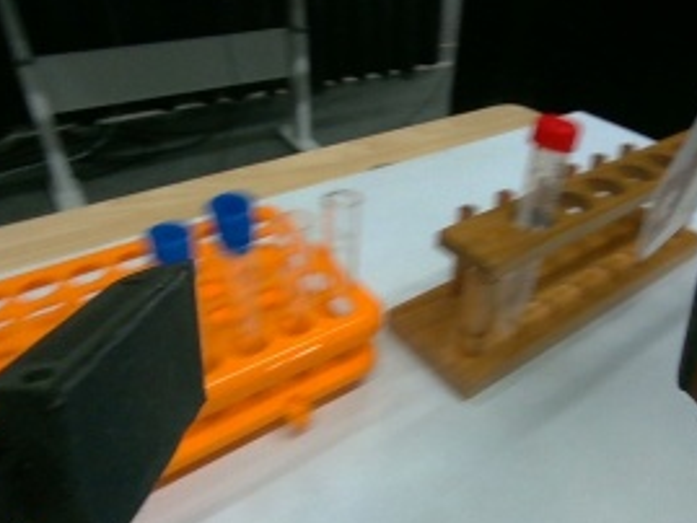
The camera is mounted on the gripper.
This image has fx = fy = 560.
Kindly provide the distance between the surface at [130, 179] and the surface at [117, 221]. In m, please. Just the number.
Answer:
1.422
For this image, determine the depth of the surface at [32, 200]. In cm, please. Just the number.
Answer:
168.6
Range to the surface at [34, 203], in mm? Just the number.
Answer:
1677
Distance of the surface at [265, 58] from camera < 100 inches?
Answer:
Yes
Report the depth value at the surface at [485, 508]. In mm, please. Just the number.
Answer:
236
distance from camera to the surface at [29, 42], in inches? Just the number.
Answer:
68.5
